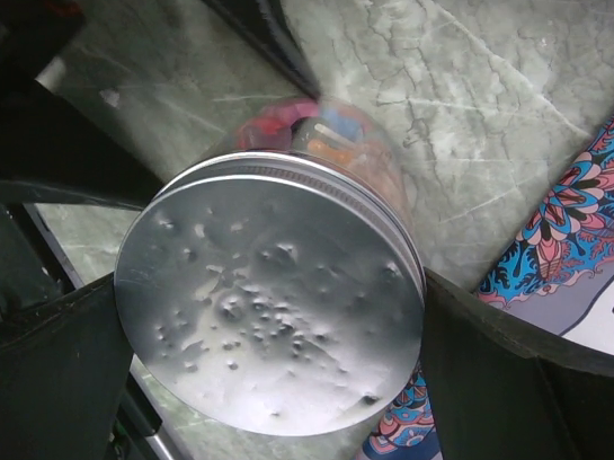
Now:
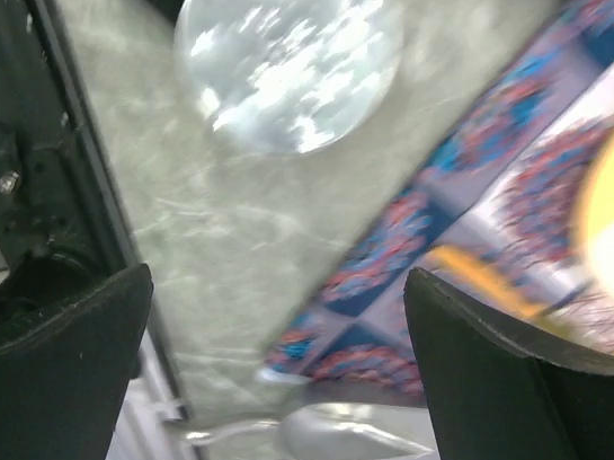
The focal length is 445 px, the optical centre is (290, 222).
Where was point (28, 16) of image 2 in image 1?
out of view
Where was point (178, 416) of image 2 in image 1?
out of view
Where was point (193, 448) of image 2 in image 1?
out of view
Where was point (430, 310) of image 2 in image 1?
on the gripper
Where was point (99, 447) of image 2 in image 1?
on the gripper
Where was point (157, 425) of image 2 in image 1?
out of view
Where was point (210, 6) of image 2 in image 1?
moved
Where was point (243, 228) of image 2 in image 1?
hidden
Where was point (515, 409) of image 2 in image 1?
on the gripper
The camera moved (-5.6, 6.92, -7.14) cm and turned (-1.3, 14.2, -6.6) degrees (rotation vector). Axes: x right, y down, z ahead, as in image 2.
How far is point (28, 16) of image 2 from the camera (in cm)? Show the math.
In image 1: out of view, so can't triangulate
Depth ~ 25.6 cm
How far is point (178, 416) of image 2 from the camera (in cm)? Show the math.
In image 1: out of view, so can't triangulate
Depth ~ 40.2 cm
